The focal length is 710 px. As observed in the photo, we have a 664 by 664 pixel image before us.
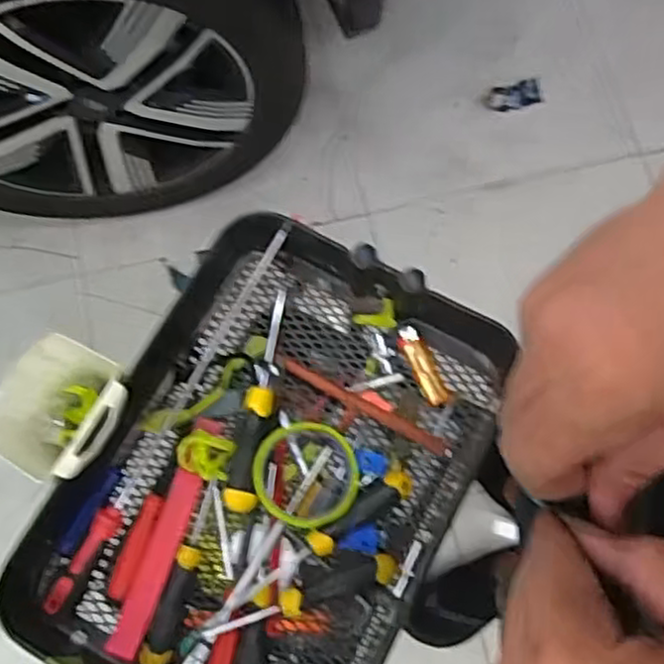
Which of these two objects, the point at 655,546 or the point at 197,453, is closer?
the point at 655,546

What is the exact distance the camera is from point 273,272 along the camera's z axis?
72.7 centimetres

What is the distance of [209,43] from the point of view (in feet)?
3.565

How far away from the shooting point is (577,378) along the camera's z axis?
8.32 inches

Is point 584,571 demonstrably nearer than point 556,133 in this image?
Yes

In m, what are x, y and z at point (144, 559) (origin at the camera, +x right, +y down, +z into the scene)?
(-0.167, 0.203, 0.634)

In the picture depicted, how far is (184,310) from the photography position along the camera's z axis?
67.5cm

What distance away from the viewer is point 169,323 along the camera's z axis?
2.209 feet

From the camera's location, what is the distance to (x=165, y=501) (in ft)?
2.122

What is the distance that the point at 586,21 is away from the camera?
5.347 feet

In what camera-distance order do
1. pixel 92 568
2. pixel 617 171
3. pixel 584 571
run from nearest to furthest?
pixel 584 571 < pixel 92 568 < pixel 617 171

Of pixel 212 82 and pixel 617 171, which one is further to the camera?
pixel 617 171

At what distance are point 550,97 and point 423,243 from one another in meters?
0.464

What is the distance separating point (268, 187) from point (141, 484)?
3.084 feet

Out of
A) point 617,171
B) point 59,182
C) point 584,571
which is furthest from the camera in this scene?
point 617,171

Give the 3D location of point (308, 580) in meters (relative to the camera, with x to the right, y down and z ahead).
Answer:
(-0.020, 0.216, 0.621)

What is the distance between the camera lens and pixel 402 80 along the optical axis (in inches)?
61.15

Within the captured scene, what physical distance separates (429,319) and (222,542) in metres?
0.288

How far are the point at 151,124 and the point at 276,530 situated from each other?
85.3 cm

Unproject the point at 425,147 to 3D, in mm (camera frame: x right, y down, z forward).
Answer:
(202, -398, 1534)

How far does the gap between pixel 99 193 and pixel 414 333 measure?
0.905 metres

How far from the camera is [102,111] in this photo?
1.203 metres

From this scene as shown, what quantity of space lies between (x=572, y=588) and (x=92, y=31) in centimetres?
102.1
